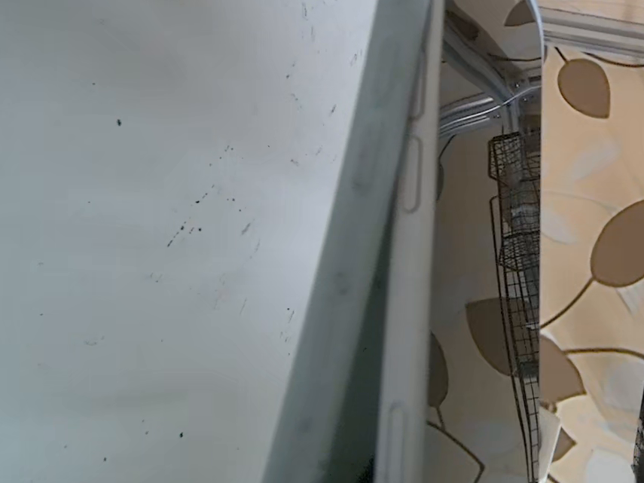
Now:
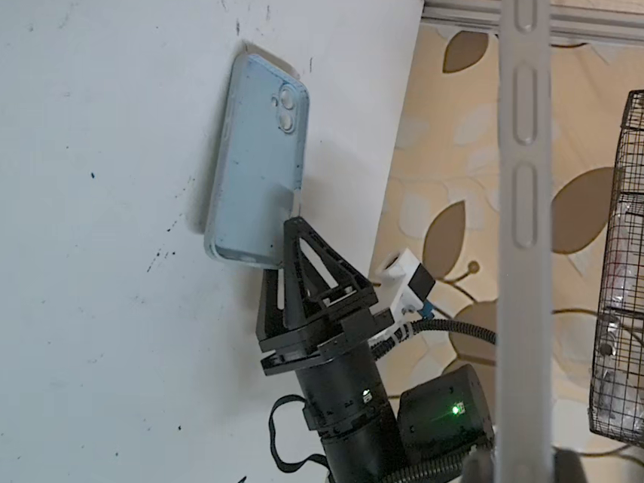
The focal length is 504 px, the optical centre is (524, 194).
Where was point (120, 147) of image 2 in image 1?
[155, 95]
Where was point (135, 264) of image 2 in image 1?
[155, 235]
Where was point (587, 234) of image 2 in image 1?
[641, 268]
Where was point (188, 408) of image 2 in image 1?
[194, 412]
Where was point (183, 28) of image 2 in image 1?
out of view
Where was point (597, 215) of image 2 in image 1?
out of view
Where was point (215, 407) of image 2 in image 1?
[224, 414]
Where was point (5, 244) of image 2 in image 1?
[3, 186]
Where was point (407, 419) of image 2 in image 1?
moved
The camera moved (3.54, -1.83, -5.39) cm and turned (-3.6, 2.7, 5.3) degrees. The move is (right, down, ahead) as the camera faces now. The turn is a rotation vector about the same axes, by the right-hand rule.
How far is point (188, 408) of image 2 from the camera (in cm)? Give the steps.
Same point in image 1: (194, 412)
Lens distortion: small, but non-square pixels can throw off triangulation
Depth by eye ≈ 37.7 cm
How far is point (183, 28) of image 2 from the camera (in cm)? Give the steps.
Same point in image 1: out of view, so can't triangulate
Depth by eye ≈ 32.9 cm
